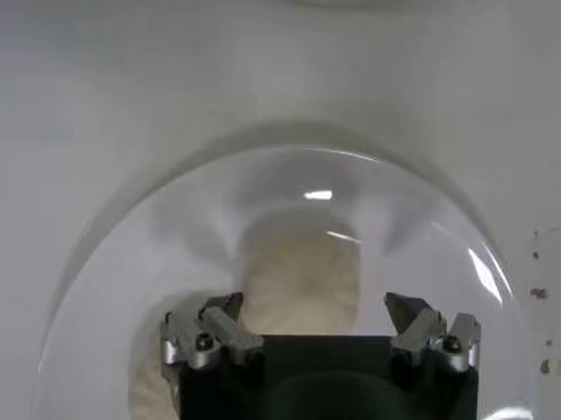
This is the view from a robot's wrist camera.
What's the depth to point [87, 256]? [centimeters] 24.6 cm.
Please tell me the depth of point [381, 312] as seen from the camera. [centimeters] 25.9 cm.
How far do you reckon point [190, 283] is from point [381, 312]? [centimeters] 13.2 cm.
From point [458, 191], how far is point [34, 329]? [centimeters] 30.4 cm.
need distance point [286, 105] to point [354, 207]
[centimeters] 8.7 cm.
